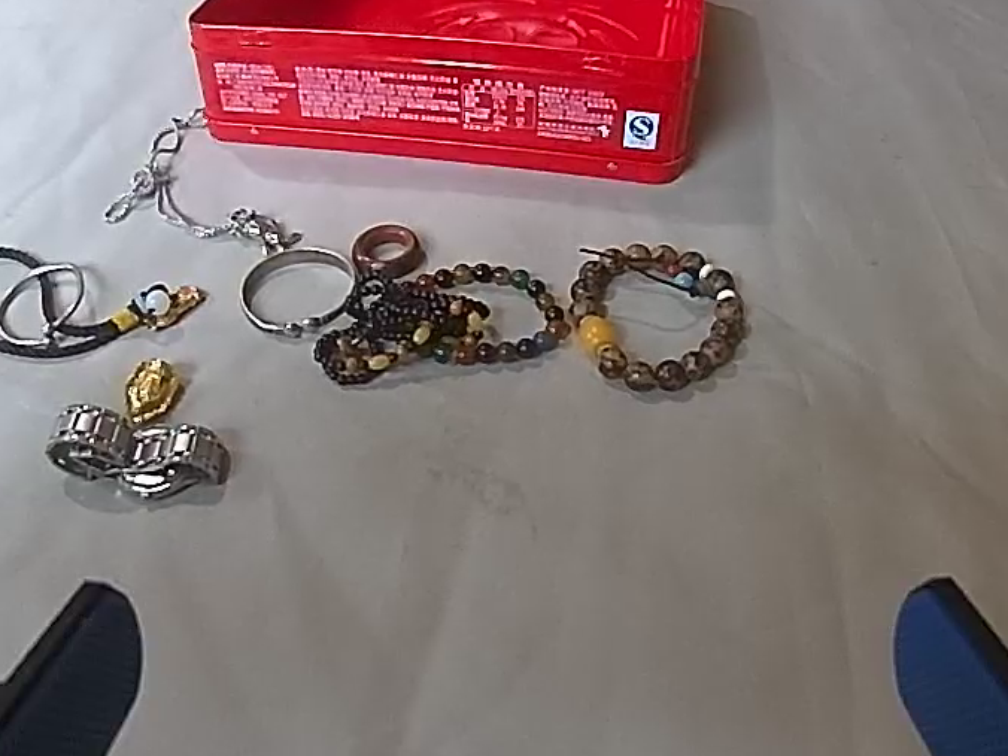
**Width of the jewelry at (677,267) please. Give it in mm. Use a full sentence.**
The jewelry at (677,267) has a width of 69 millimetres.

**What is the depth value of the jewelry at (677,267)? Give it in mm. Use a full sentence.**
From the viewpoint of this photo, the jewelry at (677,267) is 377 millimetres away.

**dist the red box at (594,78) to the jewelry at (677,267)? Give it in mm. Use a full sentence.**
A string stretched from the red box at (594,78) to the jewelry at (677,267) would measure 93 millimetres.

